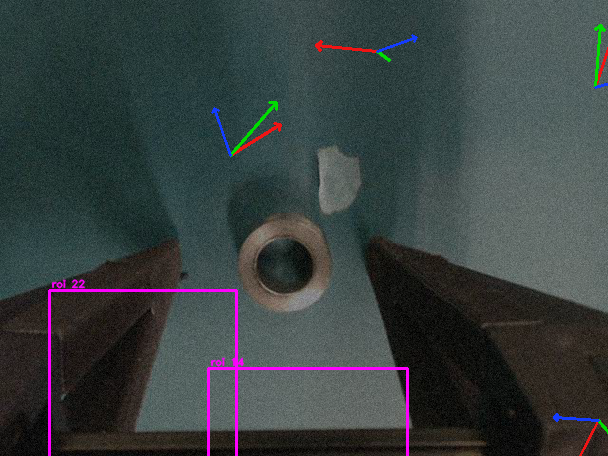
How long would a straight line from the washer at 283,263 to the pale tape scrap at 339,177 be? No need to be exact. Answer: 0.03 metres
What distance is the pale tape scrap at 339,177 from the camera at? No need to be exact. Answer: 0.17 metres
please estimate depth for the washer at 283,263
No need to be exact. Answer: 0.18 metres
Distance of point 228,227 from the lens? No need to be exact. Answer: 0.18 metres
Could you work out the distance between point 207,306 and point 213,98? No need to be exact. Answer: 0.06 metres
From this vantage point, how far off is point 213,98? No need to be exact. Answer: 0.17 metres
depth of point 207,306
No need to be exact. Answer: 0.18 metres
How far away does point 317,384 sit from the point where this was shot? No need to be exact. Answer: 0.19 metres
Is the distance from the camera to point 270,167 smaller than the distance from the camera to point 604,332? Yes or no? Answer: No
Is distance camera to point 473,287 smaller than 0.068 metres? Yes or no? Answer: No
